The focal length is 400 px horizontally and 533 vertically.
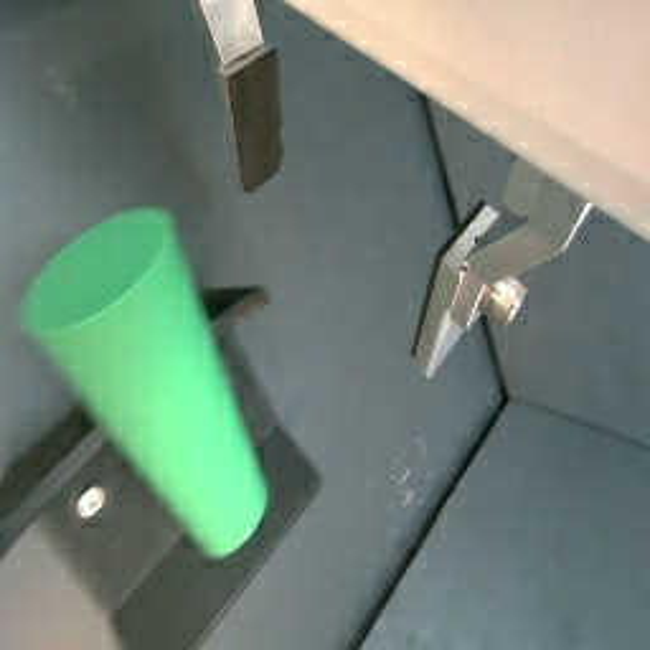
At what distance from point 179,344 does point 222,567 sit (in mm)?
130

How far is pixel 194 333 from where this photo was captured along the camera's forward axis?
130 mm

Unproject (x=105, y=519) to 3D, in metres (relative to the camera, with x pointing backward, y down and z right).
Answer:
(-0.200, 0.074, -0.108)

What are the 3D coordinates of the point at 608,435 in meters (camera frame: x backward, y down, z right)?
(-0.379, 0.080, 0.281)

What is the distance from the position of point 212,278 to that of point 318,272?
0.075 metres

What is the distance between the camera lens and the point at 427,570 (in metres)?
0.317

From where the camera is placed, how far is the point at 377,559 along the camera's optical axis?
31.2 centimetres

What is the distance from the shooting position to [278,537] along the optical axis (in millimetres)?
220

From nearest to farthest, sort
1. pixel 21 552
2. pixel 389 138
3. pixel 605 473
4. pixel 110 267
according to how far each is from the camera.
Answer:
pixel 110 267
pixel 21 552
pixel 389 138
pixel 605 473

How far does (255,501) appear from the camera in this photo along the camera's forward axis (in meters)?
0.209

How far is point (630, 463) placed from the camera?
36.8cm

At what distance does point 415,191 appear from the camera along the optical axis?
1.050 ft

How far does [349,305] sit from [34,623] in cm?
22.2

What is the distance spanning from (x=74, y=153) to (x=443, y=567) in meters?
0.330

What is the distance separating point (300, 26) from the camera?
0.259 m

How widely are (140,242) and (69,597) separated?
0.167 m

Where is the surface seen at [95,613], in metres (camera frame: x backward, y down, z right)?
(-0.205, 0.113, -0.116)

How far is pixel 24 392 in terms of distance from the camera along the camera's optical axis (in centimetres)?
18.6

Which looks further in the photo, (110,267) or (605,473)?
(605,473)

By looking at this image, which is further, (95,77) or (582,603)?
(582,603)

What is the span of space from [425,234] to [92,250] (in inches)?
10.54

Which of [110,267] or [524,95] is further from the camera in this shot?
[110,267]

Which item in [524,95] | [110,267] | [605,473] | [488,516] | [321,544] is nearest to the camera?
[524,95]
